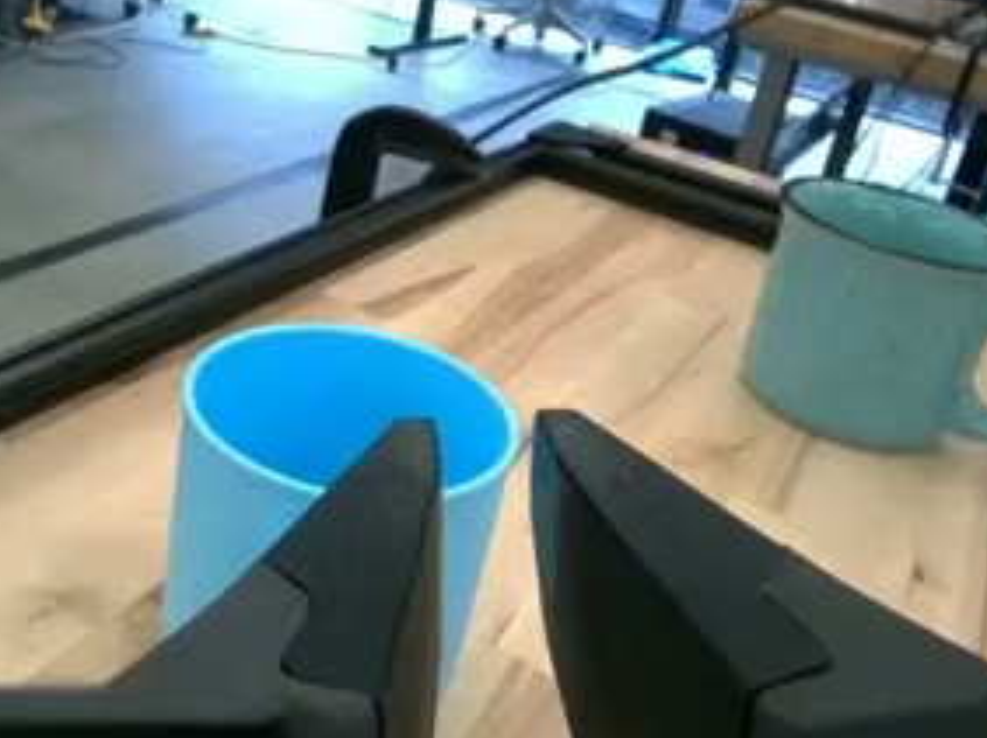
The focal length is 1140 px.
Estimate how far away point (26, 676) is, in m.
0.307
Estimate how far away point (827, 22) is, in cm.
189.5
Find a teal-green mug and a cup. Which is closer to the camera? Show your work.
Teal-green mug: pixel (890, 295), depth ≈ 48.6 cm
Cup: pixel (299, 389), depth ≈ 32.7 cm
Comparison: 32.7 < 48.6
Closer to the camera: cup
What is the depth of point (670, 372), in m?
0.557
